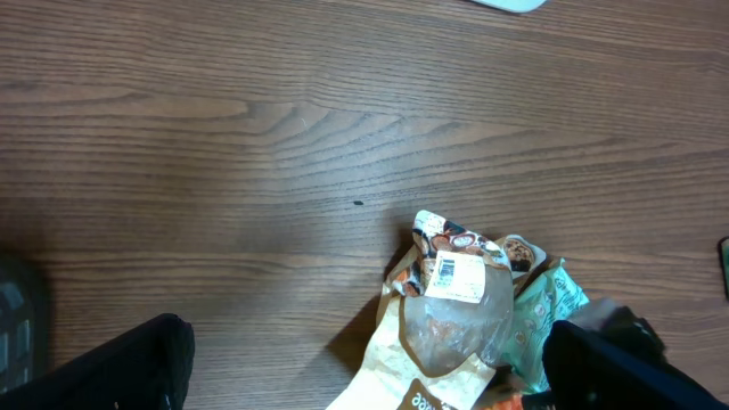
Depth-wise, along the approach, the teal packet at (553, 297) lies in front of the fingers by 0.203 metres.
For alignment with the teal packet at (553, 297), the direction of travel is right.
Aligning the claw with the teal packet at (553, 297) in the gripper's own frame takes 0.176 metres to the right and 0.157 metres down.
